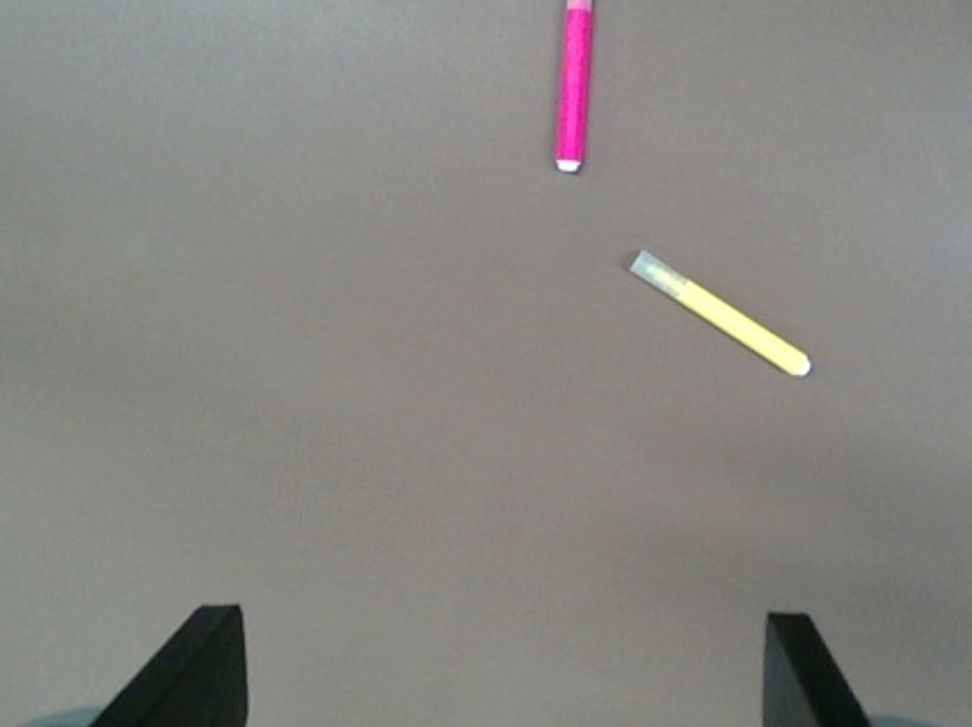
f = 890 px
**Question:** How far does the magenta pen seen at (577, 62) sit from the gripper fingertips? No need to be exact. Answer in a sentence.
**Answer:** The separation between the fingertips and the magenta pen seen at (577, 62) measures 44 cm.

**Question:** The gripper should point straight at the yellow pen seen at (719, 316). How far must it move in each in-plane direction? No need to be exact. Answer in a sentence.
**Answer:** For a straight-on approach to the yellow pen seen at (719, 316), shift the end effector 11 cm to the right and 1 cm up.

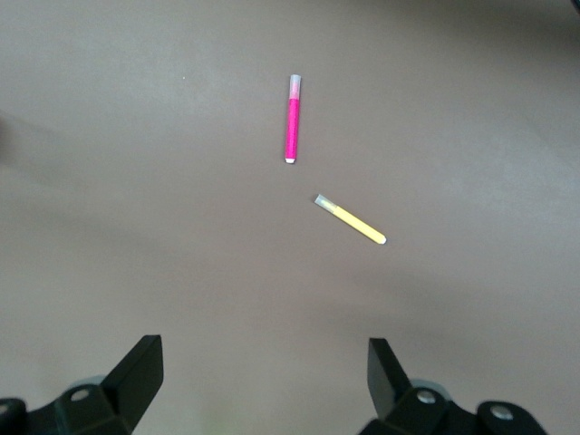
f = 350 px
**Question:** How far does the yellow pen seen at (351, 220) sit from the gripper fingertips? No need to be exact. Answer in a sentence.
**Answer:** The separation between the fingertips and the yellow pen seen at (351, 220) measures 43 cm.

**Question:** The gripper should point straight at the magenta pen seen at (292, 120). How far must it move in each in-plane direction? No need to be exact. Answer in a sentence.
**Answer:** For a straight-on approach to the magenta pen seen at (292, 120), shift the end effector 1 cm to the right and 17 cm up.

